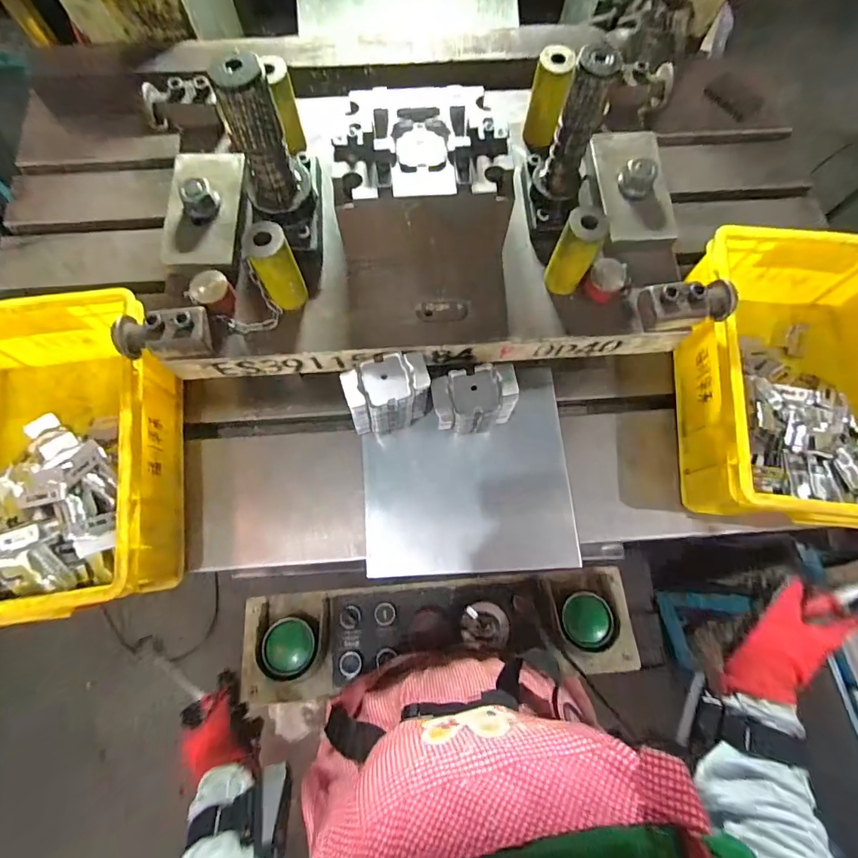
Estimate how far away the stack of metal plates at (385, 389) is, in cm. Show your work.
Edge pixels: (348, 406), (430, 379)
Actual span ≈ 10.4 cm
Span in the image = √((430 − 348)² + (406 − 379)²) = 86 px
Focal length ≈ 460 px
Distance from the camera = focal length × actual span / span in the image = 460 × 10.4 / 86 = 55.6 cm
